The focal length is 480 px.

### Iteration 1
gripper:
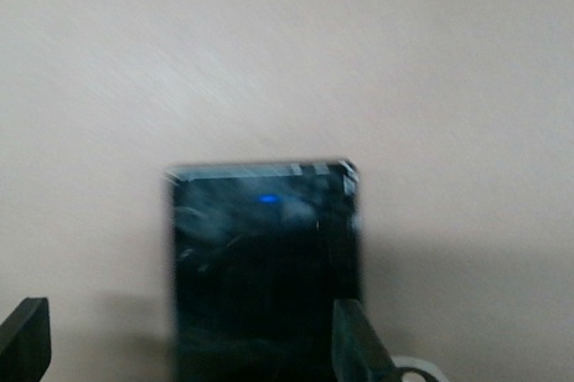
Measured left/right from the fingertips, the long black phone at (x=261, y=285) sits 26 millimeters right.

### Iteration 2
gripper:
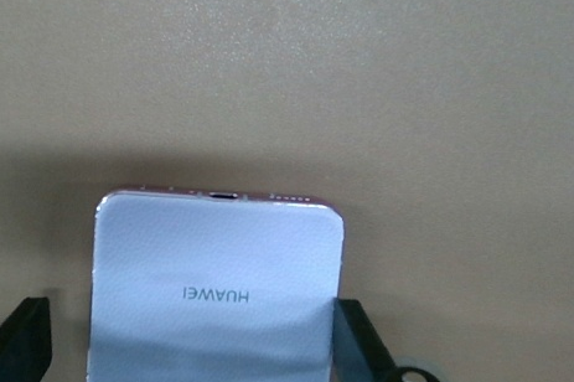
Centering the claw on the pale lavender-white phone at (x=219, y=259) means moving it 10 millimeters right and 25 millimeters up.
